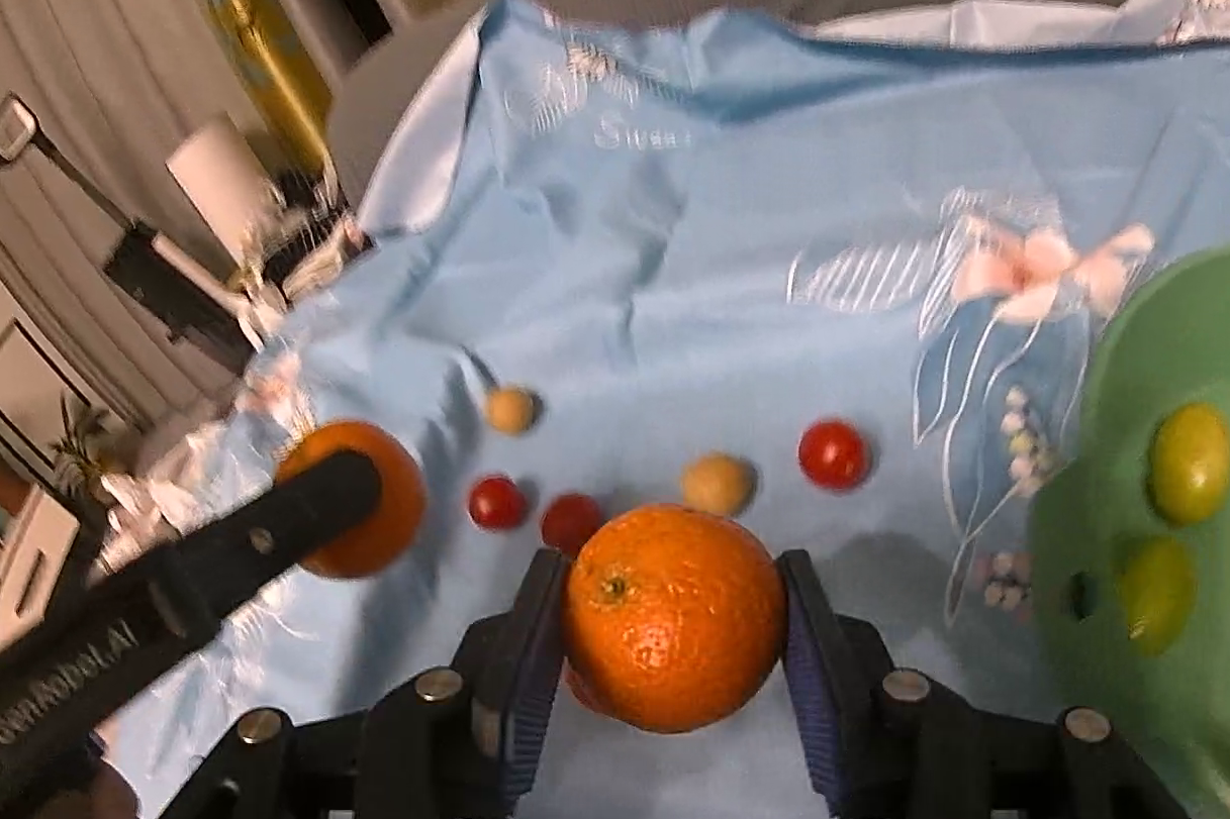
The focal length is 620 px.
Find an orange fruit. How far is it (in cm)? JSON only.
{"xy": [672, 601], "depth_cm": 9.5}
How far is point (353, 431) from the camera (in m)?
0.149
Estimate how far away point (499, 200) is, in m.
0.516
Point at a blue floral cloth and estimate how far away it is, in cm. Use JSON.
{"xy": [723, 232], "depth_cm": 37.6}
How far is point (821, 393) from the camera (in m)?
0.273
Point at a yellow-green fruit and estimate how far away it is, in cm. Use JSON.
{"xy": [1189, 469], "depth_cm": 15.5}
